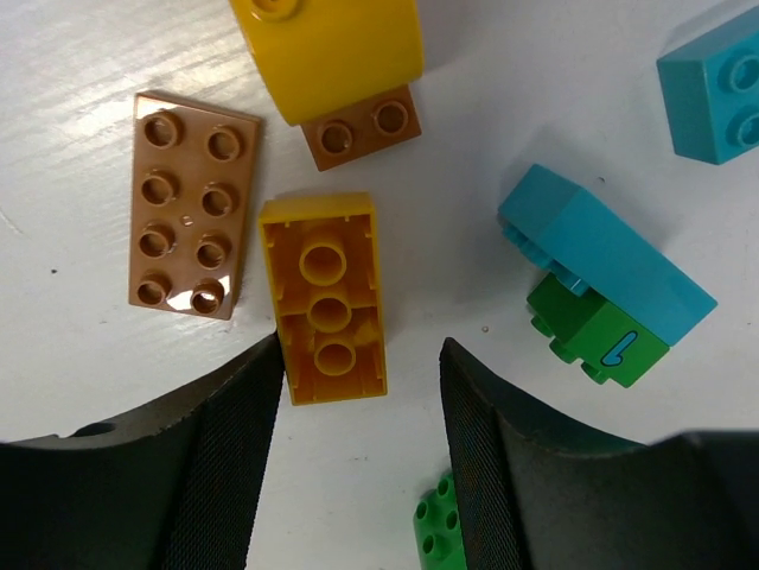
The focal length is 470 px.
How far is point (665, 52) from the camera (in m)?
0.135
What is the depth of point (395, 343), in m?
0.171
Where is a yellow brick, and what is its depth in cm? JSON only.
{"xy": [327, 54], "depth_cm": 8.7}
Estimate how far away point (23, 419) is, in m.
0.170
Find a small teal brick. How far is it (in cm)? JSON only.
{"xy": [562, 228], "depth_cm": 12.4}
